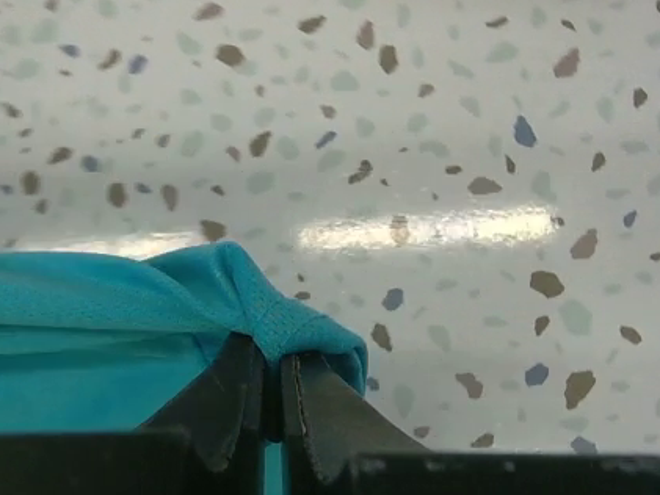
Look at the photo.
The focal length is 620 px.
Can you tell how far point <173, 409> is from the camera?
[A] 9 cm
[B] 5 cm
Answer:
A
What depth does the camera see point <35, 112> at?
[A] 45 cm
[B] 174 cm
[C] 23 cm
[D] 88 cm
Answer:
A
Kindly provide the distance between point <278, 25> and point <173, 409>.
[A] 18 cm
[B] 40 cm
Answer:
B
